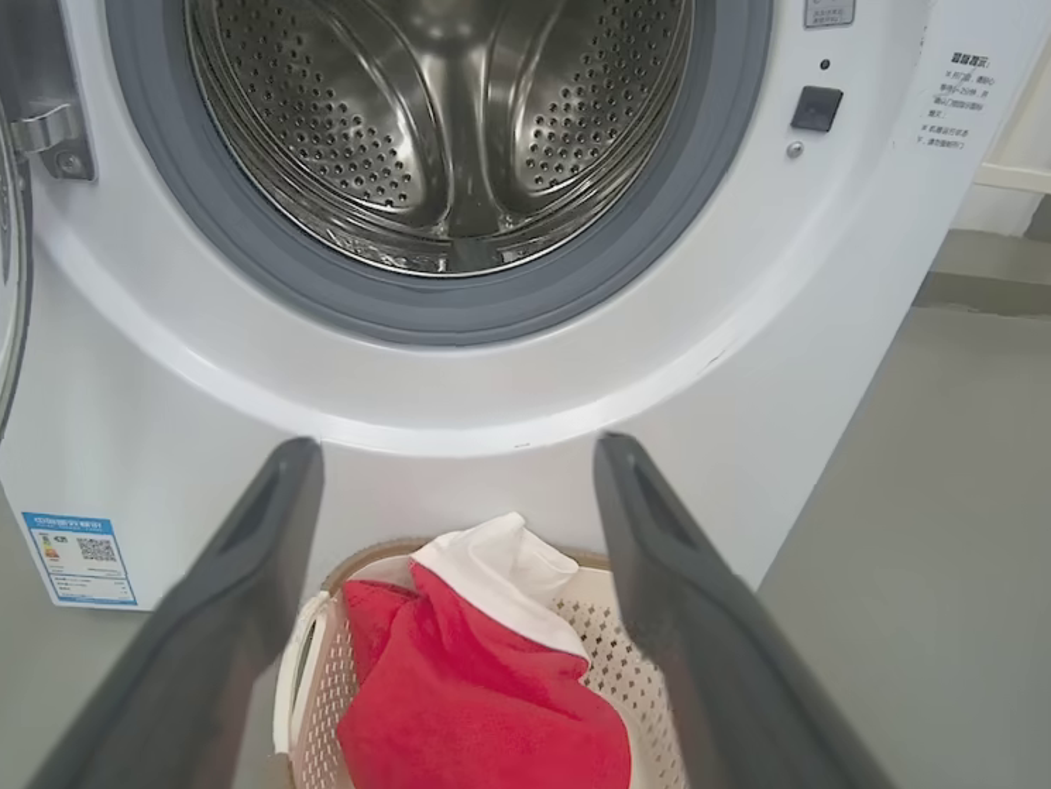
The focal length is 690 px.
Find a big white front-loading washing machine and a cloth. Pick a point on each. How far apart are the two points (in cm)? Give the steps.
Big white front-loading washing machine: pixel (490, 136), depth ≈ 72.5 cm
Cloth: pixel (477, 731), depth ≈ 40.4 cm
Gap across the image ≈ 44.9 cm
Depth gap = 72.5 − 40.4 = 32.1 cm
Total distance = √(gap across the image² + depth gap²) = √(44.9² + 32.1²) = 55.2 cm
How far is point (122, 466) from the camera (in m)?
0.499
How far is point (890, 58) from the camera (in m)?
0.358
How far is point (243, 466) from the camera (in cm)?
49.5
